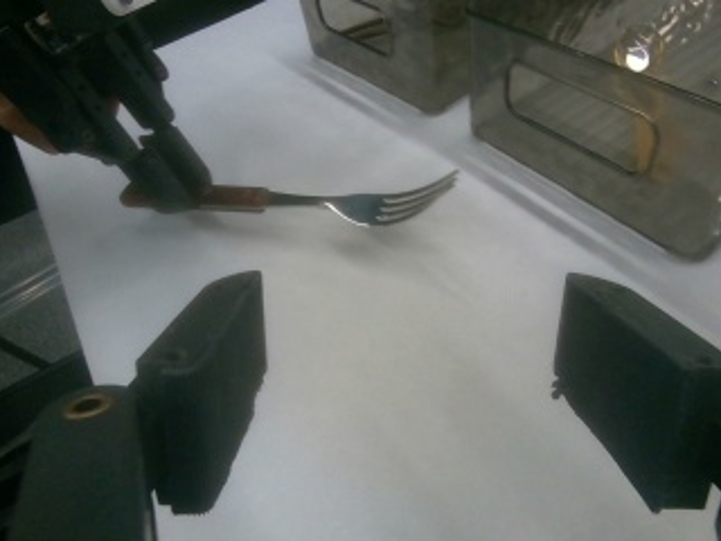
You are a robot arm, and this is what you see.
Is the point at [699, 422] more remote from the camera than the point at [413, 75]? (yes/no)
no
Give the depth of the point at [59, 111] relative to the camera. Give it in cm. No need to be exact.
22 centimeters
Tell which is farther away: the point at [717, 251] or the point at [242, 510].
the point at [717, 251]
I want to know how far the point at [413, 75] is from the point at [699, 422]. Give it in cm. No need to be exact.
28 centimeters
Range to the point at [413, 183] in cm? No need to be exact.
29 centimeters
Find the distance between the point at [659, 327] and the camera. Give it in cm. No need to be exact.
8 centimeters
